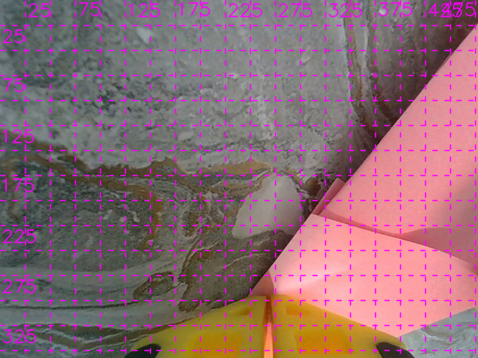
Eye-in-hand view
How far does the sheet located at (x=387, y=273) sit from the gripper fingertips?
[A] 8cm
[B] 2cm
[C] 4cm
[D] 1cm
C
